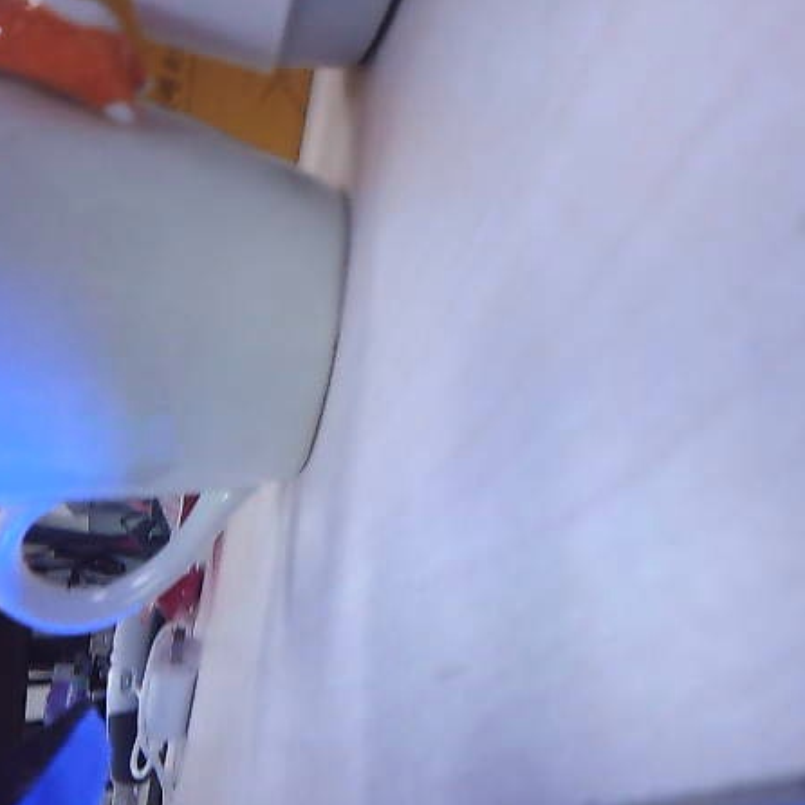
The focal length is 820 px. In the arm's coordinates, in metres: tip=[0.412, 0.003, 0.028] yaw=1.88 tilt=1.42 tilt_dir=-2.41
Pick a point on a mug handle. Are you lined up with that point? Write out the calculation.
Mug handle: at (58, 610)
Spot straight below the gripper: (406, 703)
Gap right in the image ~ -0.135 m
Gap up in the image ~ 0.042 m
Image right, in the arm's axes = (cos(yaw), sin(yaw)) = (cos(1.88), sin(1.88)) = (-0.304, 0.953)
Image up, in the arm's axes = (-sin(yaw), cos(yaw)) = (-0.953, -0.304)
Move = gap right * image right + gap up * image up = -0.135 * (-0.304, 0.953) + 0.042 * (-0.953, -0.304) = (0.001, -0.141) m
Target = tip + move = (0.412, 0.003) + (0.001, -0.141) = (0.413, -0.138) m
Distance to move = sqrt(0.001**2 + (-0.141)**2) = 0.141 m
Lined up (within 0.02 m)? 0.141 >= 0.02, so no
